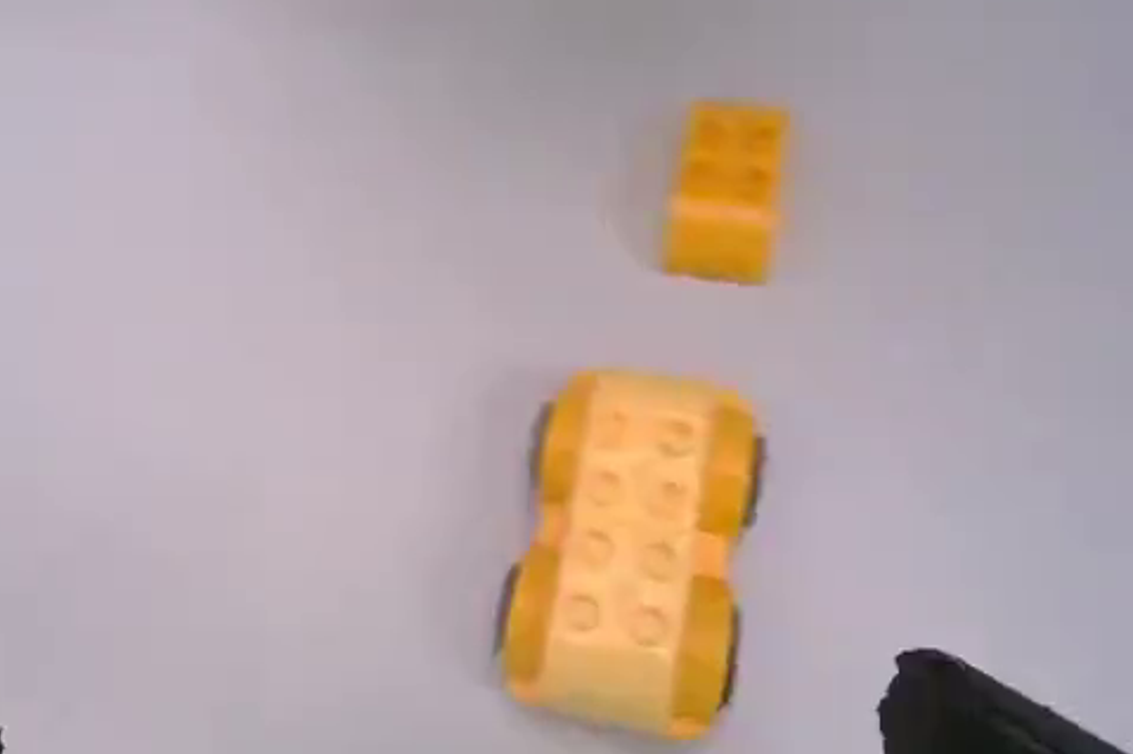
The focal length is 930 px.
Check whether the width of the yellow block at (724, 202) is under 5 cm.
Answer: Yes.
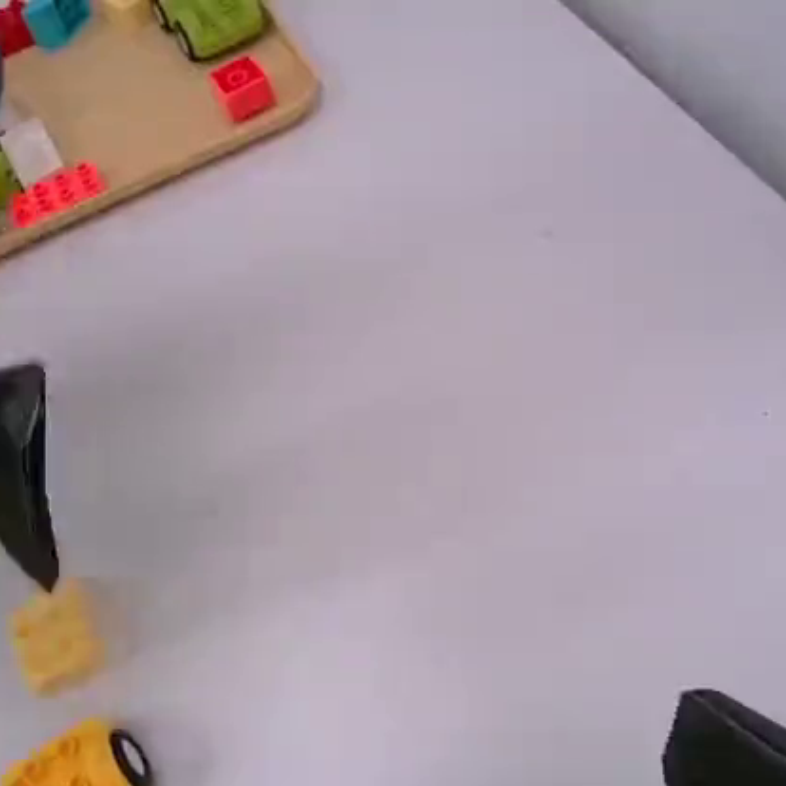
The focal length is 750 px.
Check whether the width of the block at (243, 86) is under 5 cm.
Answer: Yes.
